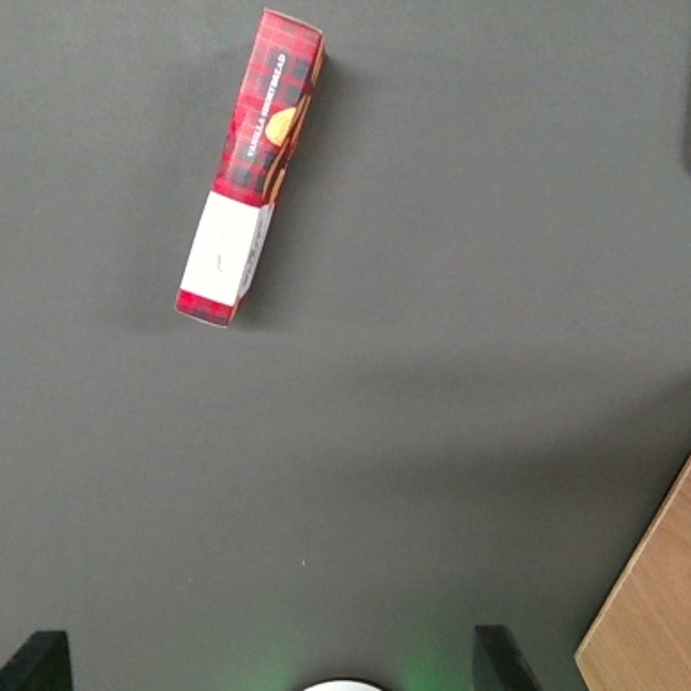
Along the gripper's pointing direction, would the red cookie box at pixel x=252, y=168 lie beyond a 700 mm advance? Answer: no
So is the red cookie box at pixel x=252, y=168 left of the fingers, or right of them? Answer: left
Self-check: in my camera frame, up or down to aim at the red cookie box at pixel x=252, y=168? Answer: up
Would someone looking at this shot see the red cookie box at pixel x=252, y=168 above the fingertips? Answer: yes
